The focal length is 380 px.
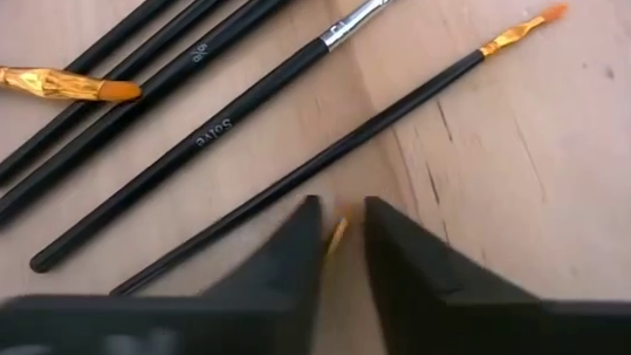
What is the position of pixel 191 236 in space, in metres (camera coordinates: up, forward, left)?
(-0.015, 0.095, 0.031)

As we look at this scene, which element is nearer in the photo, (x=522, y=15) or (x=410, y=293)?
(x=410, y=293)

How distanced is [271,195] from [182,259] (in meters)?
0.027

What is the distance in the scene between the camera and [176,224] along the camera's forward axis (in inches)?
3.73

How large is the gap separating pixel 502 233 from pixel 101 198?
105mm

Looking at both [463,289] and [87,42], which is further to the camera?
[87,42]

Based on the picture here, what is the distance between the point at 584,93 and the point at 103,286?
0.140 m

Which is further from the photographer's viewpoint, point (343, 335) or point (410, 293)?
point (343, 335)

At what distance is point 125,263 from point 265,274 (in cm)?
4.9

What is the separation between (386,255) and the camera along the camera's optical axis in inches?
3.15

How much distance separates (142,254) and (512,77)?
110mm

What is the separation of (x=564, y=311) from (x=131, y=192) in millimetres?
91

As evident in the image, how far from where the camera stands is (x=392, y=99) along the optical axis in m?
0.102

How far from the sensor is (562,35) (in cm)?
10.8

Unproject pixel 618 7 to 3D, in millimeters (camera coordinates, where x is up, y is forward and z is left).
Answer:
(51, 113, -91)

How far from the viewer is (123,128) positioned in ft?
0.322

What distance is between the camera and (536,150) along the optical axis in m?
0.105

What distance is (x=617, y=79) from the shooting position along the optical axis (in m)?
0.109

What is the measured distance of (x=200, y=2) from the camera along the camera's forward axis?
0.107 m

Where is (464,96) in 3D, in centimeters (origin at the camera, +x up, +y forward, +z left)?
(2.2, 10.4, -4.1)

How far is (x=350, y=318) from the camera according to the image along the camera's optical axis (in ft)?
0.307
